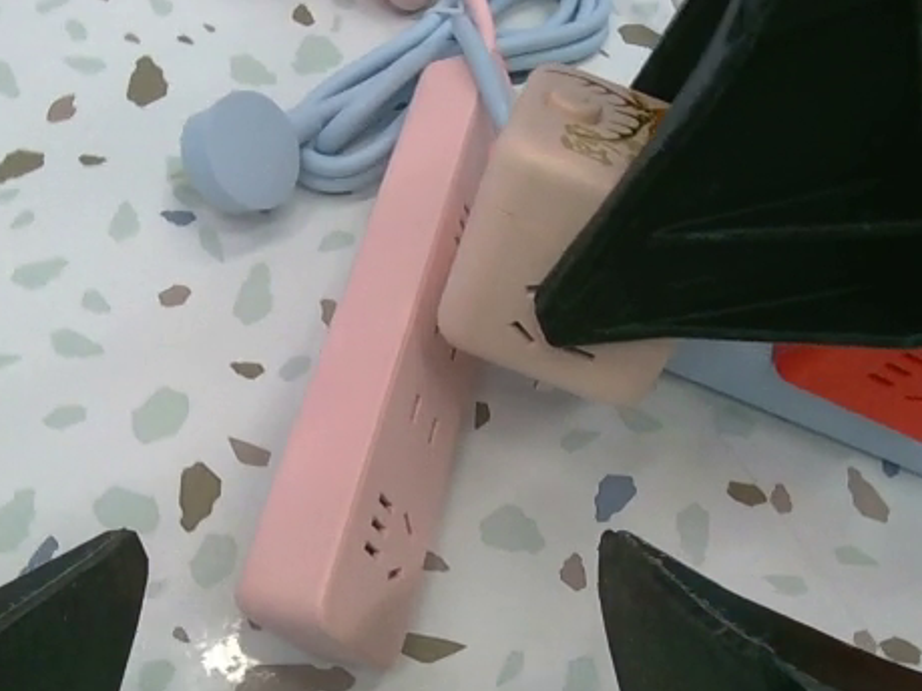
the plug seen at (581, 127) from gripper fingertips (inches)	4.0
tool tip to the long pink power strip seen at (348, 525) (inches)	1.4
